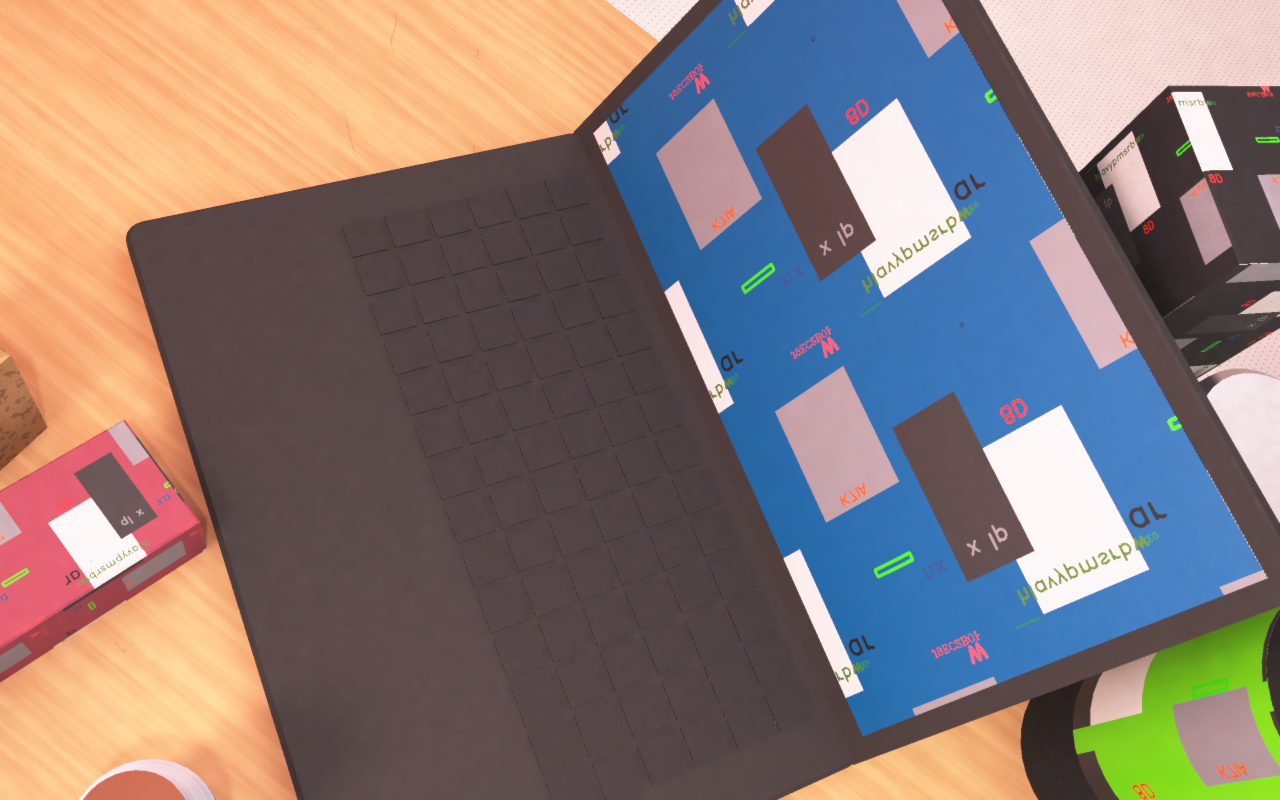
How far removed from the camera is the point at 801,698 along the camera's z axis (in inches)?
19.39

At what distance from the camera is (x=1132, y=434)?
1.313 feet

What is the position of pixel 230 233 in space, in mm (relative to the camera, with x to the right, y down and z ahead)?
(-171, -70, 510)

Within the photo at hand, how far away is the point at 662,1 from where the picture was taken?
71.95 inches

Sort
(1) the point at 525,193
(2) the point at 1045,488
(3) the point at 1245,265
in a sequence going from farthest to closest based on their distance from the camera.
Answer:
(1) the point at 525,193 > (2) the point at 1045,488 > (3) the point at 1245,265

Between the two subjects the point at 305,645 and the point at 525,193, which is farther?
the point at 525,193

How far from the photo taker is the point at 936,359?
44.9 centimetres

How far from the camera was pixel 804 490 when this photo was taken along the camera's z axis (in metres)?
0.496

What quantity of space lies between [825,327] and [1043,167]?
106 millimetres

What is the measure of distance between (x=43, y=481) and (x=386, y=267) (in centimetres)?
16.1

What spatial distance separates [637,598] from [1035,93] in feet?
5.539

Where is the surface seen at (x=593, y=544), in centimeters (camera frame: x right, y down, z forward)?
(-1.9, 5.9, 49.6)

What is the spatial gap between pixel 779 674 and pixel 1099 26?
186.3 cm

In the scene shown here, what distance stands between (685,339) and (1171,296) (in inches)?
7.88

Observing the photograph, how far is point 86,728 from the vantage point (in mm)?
435

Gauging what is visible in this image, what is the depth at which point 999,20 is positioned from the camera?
1.992 meters

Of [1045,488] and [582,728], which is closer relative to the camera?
[1045,488]

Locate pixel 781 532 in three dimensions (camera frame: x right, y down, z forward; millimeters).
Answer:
(59, 55, 506)

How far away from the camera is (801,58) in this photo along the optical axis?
481 millimetres

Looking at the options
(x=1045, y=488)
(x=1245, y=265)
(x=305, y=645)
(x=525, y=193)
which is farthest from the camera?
(x=525, y=193)

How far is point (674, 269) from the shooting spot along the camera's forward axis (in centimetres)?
53.6

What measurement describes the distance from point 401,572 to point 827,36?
26.5 cm
